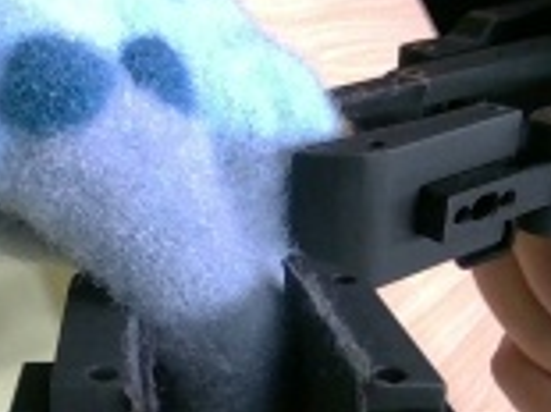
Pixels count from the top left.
Depth to point (275, 122), please.
106 mm.
Farther one, point (403, 193) or point (40, 140)?
Point (403, 193).
Identify the one closer to the camera: point (5, 356) or point (8, 1).
Point (8, 1).
From this vantage point, how far off is point (254, 236)?
101 mm.
what's the real distance point (8, 1) to point (254, 236)
42 mm.
